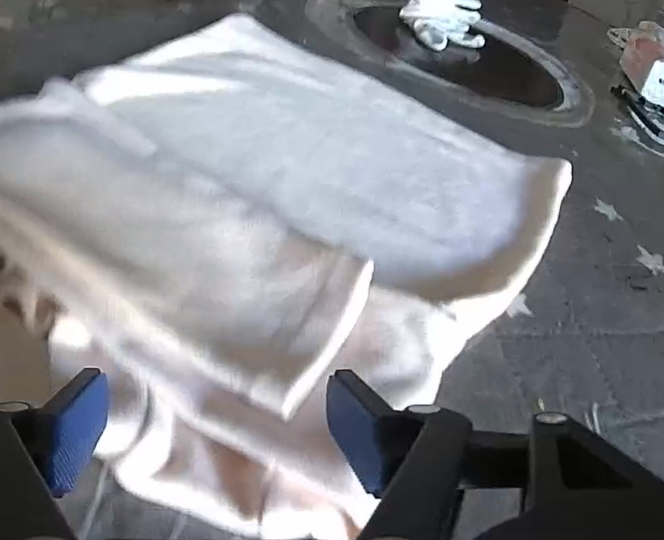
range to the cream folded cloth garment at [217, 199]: 0.26 meters
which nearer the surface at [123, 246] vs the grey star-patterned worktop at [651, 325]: the surface at [123, 246]
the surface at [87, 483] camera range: 0.17 meters
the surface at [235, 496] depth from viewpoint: 0.17 meters
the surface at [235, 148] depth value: 0.32 meters
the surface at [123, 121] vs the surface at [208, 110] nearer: the surface at [123, 121]
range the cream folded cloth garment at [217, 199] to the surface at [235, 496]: 0.13 meters
